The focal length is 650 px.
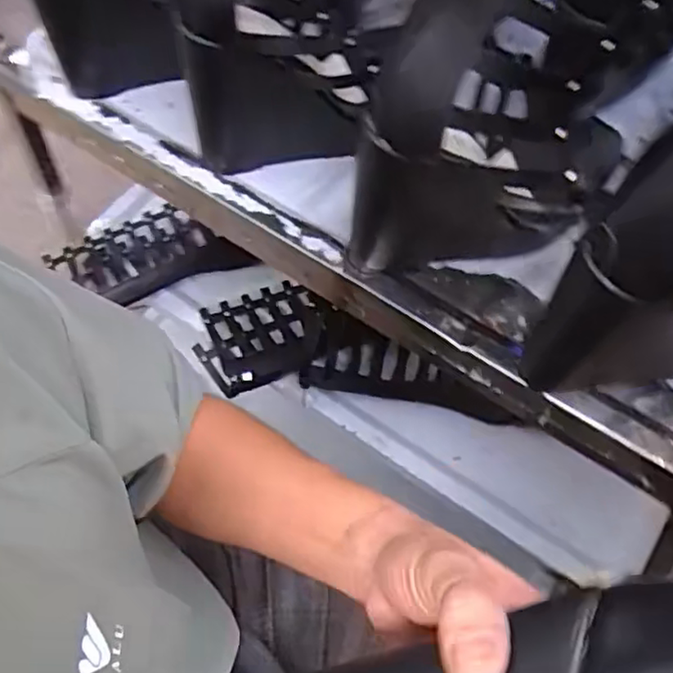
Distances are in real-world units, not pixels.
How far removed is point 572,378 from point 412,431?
32.3 cm

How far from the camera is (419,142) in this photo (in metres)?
0.422

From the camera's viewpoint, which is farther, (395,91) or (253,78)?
(253,78)

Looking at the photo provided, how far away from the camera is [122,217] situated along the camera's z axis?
0.858m

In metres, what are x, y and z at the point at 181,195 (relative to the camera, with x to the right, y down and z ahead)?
(-0.144, -0.128, 0.596)

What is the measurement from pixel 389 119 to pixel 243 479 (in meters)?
0.237

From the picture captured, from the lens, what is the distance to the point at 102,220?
2.816ft

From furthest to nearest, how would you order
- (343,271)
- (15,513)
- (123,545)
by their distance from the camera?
(343,271) > (123,545) > (15,513)

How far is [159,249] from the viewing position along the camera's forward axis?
0.868 m

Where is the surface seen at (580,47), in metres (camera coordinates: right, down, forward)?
(0.131, -0.156, 0.380)

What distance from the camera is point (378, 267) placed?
53.8cm

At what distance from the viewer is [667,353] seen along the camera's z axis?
44.4cm

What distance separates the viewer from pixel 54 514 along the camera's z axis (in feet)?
0.797

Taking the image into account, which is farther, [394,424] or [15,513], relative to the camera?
[394,424]

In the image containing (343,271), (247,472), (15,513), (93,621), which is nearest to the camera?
(15,513)

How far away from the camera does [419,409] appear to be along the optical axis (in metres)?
0.788

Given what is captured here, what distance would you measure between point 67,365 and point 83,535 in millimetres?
73

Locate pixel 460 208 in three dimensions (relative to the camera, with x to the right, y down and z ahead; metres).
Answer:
(0.085, -0.088, 0.467)

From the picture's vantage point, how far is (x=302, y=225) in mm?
562

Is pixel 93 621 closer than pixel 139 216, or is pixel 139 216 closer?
pixel 93 621

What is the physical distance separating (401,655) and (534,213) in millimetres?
311

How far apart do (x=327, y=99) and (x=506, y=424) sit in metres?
0.427

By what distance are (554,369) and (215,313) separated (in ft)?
1.571
